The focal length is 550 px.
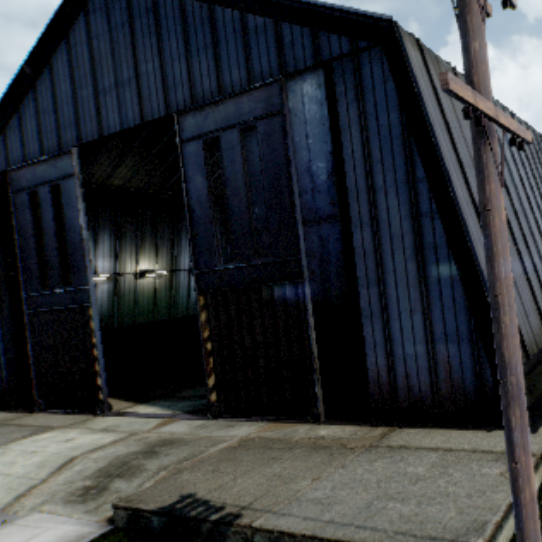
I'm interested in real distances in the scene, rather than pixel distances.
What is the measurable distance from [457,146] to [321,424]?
9.03m

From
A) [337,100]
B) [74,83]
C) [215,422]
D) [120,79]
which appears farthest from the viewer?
[74,83]

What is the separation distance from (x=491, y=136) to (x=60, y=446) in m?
18.1

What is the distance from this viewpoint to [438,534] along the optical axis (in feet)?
27.8

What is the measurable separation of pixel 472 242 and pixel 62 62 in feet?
60.6

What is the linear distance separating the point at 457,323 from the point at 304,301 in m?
4.87

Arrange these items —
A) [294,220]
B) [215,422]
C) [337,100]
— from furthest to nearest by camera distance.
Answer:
[215,422] > [294,220] > [337,100]

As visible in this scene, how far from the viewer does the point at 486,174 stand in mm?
4360

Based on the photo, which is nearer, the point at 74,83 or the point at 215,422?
the point at 215,422

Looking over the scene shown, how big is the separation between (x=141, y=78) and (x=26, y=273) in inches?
407

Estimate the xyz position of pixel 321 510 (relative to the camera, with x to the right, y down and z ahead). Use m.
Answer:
(1.01, 4.52, 10.31)

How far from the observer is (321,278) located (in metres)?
16.5

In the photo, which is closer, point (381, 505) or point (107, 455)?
point (381, 505)

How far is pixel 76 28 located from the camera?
23256mm

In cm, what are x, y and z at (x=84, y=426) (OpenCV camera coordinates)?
(-647, 566, 2164)

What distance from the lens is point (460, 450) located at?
39.7ft

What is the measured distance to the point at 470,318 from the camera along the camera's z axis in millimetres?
13595

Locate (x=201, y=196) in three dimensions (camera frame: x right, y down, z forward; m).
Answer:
(-2.12, -2.49, 19.29)

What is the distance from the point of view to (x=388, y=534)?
8831 mm

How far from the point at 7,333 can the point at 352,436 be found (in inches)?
746

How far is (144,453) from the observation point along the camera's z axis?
16478 mm

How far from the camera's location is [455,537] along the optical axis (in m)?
8.26
